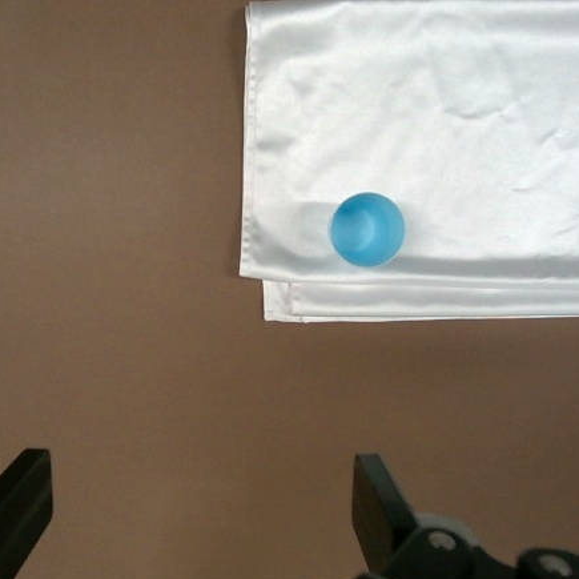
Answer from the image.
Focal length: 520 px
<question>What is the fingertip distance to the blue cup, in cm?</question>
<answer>40.2 centimetres</answer>
